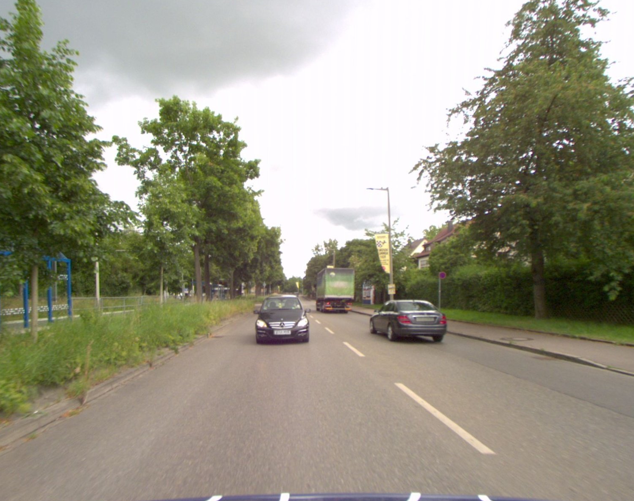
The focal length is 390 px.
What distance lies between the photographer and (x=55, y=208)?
722cm

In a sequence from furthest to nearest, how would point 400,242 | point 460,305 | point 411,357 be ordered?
point 400,242 → point 460,305 → point 411,357

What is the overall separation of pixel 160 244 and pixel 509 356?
12.7 m

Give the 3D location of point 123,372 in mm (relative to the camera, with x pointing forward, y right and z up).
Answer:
(7429, -4036, -2504)

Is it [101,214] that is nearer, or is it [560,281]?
[101,214]

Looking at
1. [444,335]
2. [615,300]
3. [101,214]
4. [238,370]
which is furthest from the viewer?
[615,300]

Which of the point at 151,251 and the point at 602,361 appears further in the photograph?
the point at 151,251

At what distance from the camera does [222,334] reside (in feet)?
54.1

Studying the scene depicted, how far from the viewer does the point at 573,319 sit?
18.1m

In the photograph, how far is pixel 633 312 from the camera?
49.2 ft

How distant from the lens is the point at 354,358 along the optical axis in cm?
962

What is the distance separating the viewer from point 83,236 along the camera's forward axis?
719 centimetres

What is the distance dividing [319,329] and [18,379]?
1369cm

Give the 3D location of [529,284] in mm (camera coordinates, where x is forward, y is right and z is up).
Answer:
(20958, 10895, -1862)

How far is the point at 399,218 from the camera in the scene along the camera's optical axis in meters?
43.0

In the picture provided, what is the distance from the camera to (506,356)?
10.6 metres

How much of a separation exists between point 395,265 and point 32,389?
39.2 meters

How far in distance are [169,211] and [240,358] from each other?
7963 mm

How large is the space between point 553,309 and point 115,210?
19805 mm

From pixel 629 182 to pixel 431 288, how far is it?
21.0 metres

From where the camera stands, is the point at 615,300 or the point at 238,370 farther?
the point at 615,300

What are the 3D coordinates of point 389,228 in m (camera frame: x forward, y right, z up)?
(42.79, 7.54, 2.13)

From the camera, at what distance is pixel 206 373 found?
8057 mm
